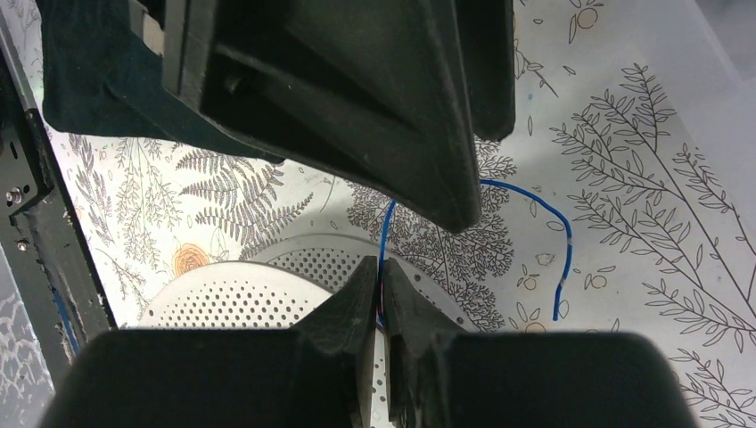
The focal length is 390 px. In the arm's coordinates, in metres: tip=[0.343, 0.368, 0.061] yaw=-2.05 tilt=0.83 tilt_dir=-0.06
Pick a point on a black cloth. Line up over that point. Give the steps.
Black cloth: at (109, 100)
Where the gripper would land: (424, 240)
Error right in the picture: about -0.207 m
Error up in the picture: about 0.083 m
Picture right, in the arm's axes = (cos(yaw), sin(yaw)) = (cos(-2.05), sin(-2.05)) = (-0.461, -0.887)
Picture up, in the arm's axes = (-sin(yaw), cos(yaw)) = (0.887, -0.461)
Move = error right * picture right + error up * picture up = -0.207 * (-0.461, -0.887) + 0.083 * (0.887, -0.461) = (0.169, 0.145) m
New position = tip + move = (0.343, 0.368) + (0.169, 0.145) = (0.512, 0.513) m
Length of the move = sqrt(0.169^2 + 0.145^2) = 0.223 m
Lined up already (within 0.02 m)? 0.223 >= 0.02, so no
